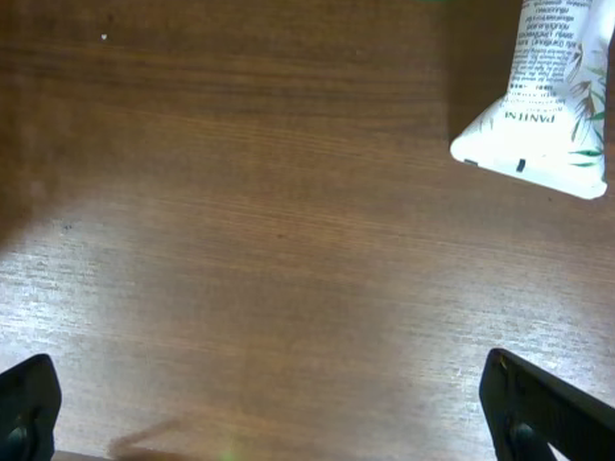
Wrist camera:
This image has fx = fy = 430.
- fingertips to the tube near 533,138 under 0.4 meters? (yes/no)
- yes
